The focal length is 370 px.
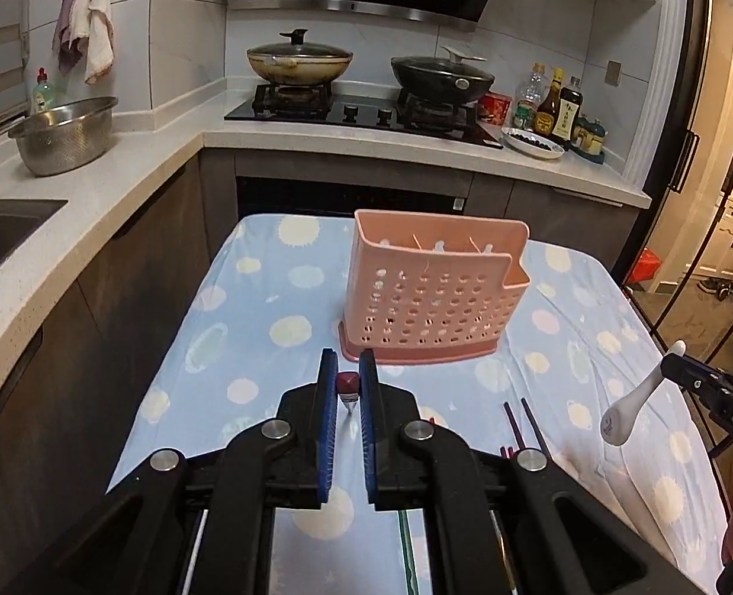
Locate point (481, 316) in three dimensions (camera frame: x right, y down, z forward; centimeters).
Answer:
(11.9, 2.1, 36.6)

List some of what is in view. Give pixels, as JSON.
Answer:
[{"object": "white ceramic spoon", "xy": [637, 401]}]

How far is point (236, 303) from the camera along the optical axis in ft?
1.361

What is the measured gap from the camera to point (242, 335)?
0.380 meters

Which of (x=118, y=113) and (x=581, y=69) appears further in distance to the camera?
(x=581, y=69)

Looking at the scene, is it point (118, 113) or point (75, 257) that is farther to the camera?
point (118, 113)

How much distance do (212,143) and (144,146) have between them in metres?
0.173

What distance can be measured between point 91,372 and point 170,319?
0.320m

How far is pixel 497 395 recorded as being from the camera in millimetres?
368

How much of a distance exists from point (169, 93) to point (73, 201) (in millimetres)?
506

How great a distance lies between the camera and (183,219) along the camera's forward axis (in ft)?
2.481

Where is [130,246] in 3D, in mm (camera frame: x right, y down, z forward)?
(-408, -81, 531)

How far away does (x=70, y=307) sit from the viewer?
0.375 meters

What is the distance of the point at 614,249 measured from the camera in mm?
1013

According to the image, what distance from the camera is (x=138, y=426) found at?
275mm

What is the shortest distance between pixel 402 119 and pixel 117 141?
0.780 meters

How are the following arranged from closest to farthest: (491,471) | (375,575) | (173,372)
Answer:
(491,471)
(375,575)
(173,372)

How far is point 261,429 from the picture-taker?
0.259ft
